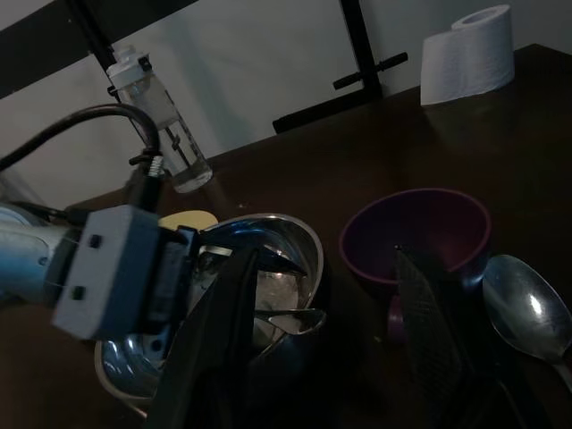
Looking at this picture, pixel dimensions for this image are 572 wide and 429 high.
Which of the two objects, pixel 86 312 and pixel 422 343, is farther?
pixel 86 312

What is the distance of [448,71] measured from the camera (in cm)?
50.4

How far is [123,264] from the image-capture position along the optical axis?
0.154m

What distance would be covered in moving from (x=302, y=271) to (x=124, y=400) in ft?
0.450

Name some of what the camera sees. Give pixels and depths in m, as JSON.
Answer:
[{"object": "metal spoon", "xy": [528, 308], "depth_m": 0.202}]

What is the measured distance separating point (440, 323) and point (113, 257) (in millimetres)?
131

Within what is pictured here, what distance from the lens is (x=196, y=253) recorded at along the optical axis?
20.4cm

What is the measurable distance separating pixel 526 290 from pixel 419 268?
16.1 cm

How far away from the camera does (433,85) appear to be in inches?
20.66

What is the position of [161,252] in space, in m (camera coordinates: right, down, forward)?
(-0.061, 0.020, 0.177)

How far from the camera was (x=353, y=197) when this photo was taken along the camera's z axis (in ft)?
1.329

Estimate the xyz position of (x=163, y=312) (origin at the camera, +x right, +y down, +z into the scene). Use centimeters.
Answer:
(-6.0, 4.8, 17.6)

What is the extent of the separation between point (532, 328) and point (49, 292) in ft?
0.822

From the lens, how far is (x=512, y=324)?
0.658 feet

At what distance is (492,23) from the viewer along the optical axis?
45.5 centimetres

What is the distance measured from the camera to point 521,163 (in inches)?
13.54

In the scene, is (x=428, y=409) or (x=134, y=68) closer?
(x=428, y=409)

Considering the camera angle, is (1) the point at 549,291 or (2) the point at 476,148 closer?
(1) the point at 549,291
